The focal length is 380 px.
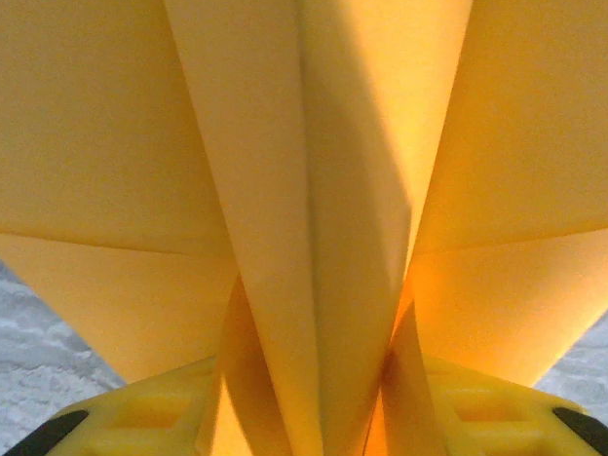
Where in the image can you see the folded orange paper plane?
[325,189]

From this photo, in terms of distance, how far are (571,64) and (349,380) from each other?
2.81 inches

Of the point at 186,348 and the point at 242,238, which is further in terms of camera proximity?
the point at 186,348

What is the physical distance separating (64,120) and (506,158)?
0.087 meters

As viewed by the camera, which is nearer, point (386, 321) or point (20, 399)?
point (386, 321)

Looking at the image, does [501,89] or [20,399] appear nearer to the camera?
[501,89]

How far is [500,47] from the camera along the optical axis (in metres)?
0.066

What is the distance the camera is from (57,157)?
7.8cm

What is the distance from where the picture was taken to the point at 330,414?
77 millimetres

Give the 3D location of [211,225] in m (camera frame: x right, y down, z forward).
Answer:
(-0.020, -0.001, 0.082)

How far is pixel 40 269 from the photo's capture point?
0.288 ft

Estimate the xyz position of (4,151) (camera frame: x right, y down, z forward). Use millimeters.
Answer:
(-61, -16, 78)

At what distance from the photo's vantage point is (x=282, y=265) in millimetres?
64

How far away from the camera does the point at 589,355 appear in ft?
0.298

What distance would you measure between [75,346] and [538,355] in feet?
0.370

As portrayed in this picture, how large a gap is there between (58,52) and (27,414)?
0.092m

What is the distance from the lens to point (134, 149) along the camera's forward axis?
0.252 feet

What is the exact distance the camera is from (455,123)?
0.237 feet
